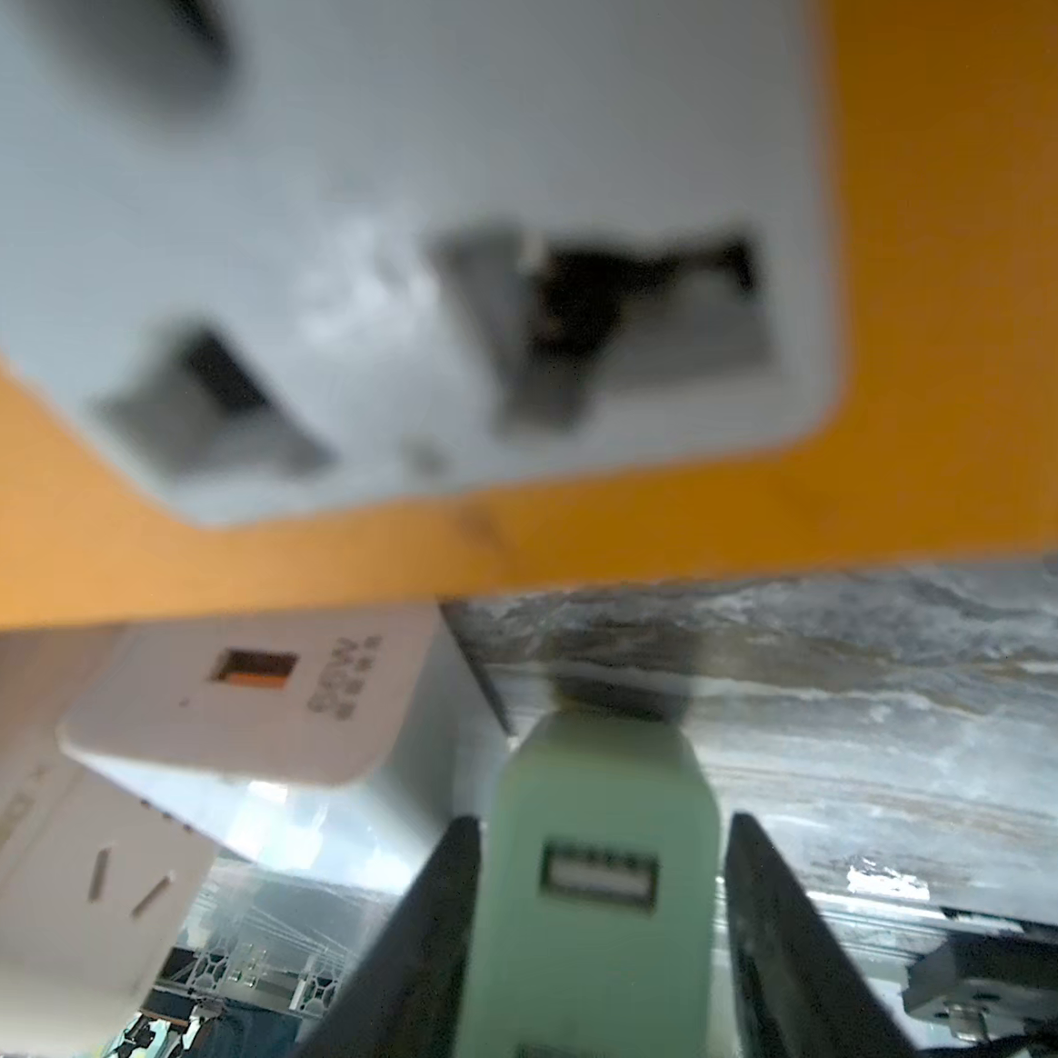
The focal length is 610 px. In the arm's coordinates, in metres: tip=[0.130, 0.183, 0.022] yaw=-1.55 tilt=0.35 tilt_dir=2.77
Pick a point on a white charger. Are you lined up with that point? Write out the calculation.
White charger: pixel (311, 733)
Going straight down, the gripper lands at: (632, 728)
Offset right in the picture ≈ -0.038 m
Offset up in the picture ≈ 0.030 m
Picture right, in the arm's axes = (cos(yaw), sin(yaw)) = (cos(-1.55), sin(-1.55)) = (0.021, -1.000)
Picture up, in the arm's axes = (-sin(yaw), cos(yaw)) = (1.000, 0.021)
Move = offset right × picture right + offset up × picture up = -0.038 × (0.021, -1.000) + 0.030 × (1.000, 0.021) = (0.029, 0.039) m
Goal = tip + move = (0.130, 0.183) + (0.029, 0.039) = (0.159, 0.222) m
Length of the move = √(0.029² + 0.039²) = 0.049 m
Lined up (within 0.02 m)? 0.049 ≥ 0.02, so no
